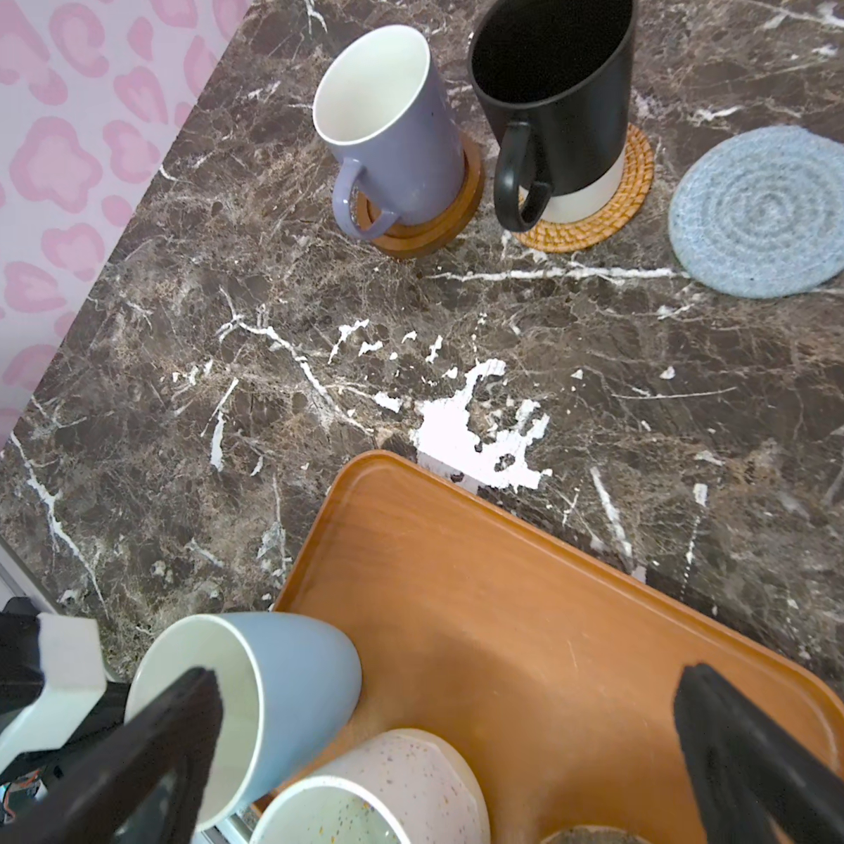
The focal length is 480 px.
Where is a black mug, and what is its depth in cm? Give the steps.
Location: (553, 50)
Edges: (486, 116), (627, 116)
Size in pixels = 627 - 486 = 141 px
True size: about 8.0 cm
Distance = focal length * true size / size in pixels = 480 * 8.0 / 141 = 27.2 cm
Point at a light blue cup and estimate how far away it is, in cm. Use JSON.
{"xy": [281, 660], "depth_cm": 22.9}
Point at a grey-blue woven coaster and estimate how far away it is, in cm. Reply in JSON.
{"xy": [774, 200], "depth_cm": 28.2}
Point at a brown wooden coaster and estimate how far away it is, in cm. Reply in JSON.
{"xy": [548, 235], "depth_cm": 33.4}
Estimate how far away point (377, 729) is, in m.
0.287
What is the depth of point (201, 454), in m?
0.406
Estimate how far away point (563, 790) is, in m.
0.244
